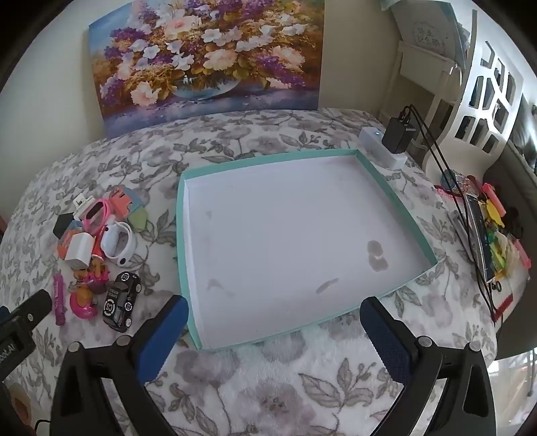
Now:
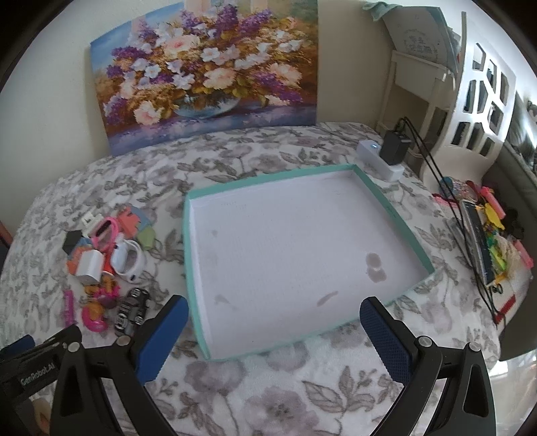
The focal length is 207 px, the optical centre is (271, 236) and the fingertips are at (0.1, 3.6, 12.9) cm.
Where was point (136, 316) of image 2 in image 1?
[125, 303]
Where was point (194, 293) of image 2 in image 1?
[186, 278]
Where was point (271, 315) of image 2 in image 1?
[267, 302]
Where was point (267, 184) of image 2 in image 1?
[266, 166]
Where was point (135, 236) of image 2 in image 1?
[126, 218]
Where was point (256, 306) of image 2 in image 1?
[251, 291]
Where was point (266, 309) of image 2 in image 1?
[262, 295]
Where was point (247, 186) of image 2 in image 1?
[245, 167]
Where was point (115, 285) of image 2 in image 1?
[104, 270]
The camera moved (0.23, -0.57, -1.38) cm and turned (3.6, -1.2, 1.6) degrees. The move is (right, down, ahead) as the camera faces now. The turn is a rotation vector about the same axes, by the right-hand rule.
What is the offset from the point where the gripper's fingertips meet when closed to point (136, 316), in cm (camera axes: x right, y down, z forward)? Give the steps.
In image 1: (125, 303)
Lens distortion: too large to triangulate
Estimated depth ≈ 18.9 cm
Right of the camera ≈ -15.8 cm
Down from the camera ≈ 9.4 cm
From the fingertips = (right, down, depth) - fingertips = (-15.8, 9.4, 18.9) - (0.1, 3.6, 12.9) = (-15.9, 5.8, 6.0) cm
Is that point where the fingertips would close? no
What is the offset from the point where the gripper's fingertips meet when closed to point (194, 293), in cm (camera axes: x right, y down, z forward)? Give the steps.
In image 1: (186, 278)
Lens distortion: small
Without the rotation = (186, 278) rotated by (-3.6, 1.2, -1.6) degrees = (191, 294)
Shift in x = 191 - 194 = -3 px, too small to triangulate
Estimated depth ≈ 20.6 cm
Right of the camera ≈ -8.3 cm
Down from the camera ≈ 6.2 cm
From the fingertips = (right, down, depth) - fingertips = (-8.3, 6.2, 20.6) - (0.1, 3.6, 12.9) = (-8.4, 2.6, 7.7) cm
Is that point where the fingertips would close? no
